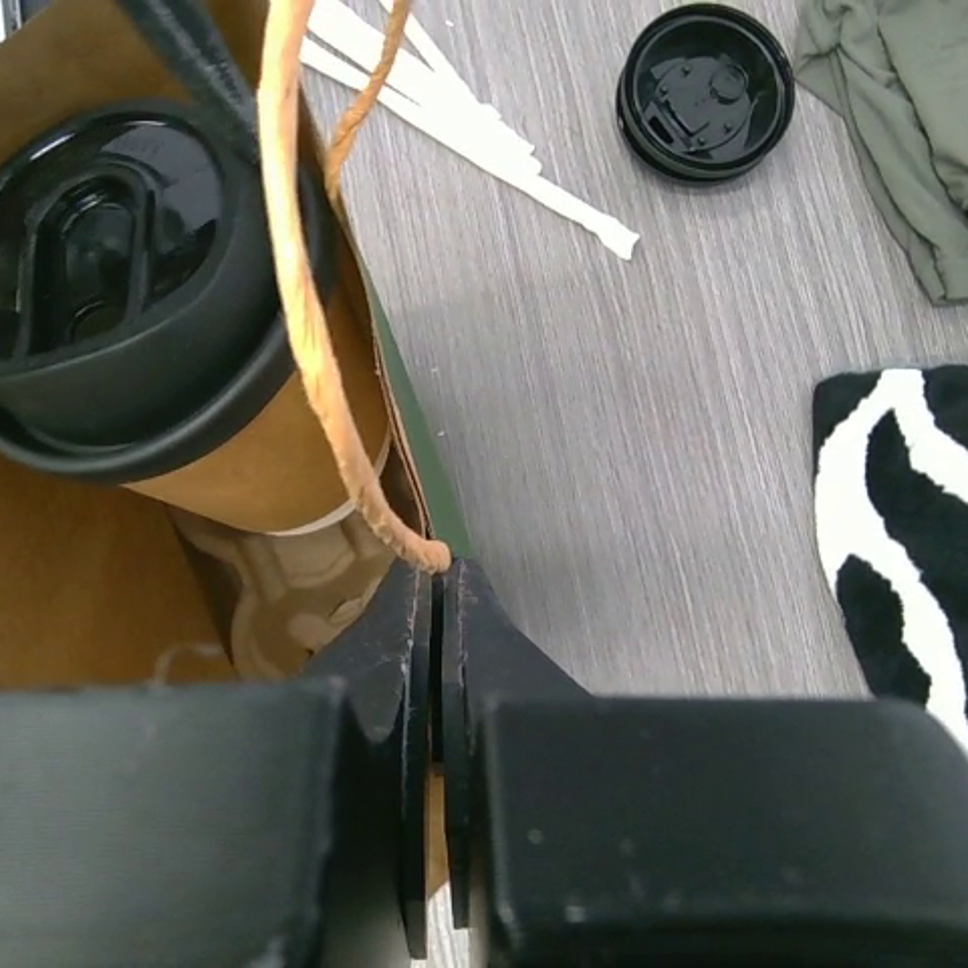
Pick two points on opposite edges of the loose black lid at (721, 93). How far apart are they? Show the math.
Physical span ≈ 9.1 cm
Edge pixels: (618, 93), (793, 93)
Apparent span = 793 - 618 = 175 px
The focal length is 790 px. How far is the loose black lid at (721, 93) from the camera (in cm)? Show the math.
Distance = focal length × physical span / apparent span = 790 × 9.1 / 175 = 41.1 cm
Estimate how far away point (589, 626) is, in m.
0.404
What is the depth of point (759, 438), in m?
0.412
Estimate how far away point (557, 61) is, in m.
0.443
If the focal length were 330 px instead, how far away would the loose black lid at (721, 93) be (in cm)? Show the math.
Distance = focal length × physical span / apparent span = 330 × 9.1 / 175 = 17.2 cm
